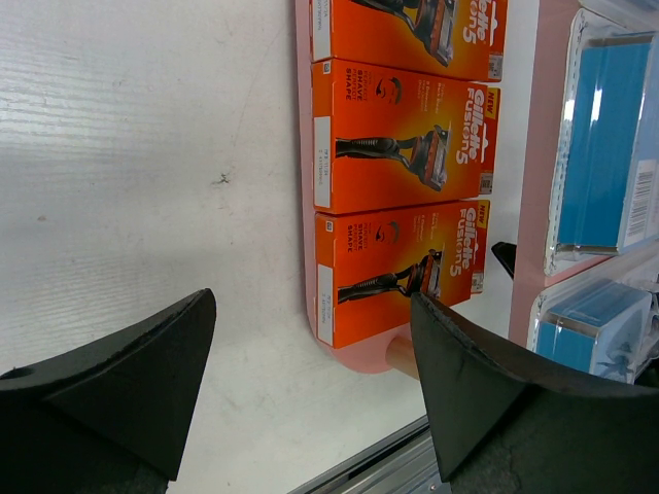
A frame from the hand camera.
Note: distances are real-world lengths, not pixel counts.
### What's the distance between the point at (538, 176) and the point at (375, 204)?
Just about 144 mm.

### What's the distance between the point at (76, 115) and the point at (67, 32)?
Just about 41 mm.

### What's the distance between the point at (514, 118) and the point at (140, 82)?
Just about 434 mm.

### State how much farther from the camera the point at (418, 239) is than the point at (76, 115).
120 mm farther.

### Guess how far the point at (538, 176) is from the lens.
Its depth is about 165 mm.

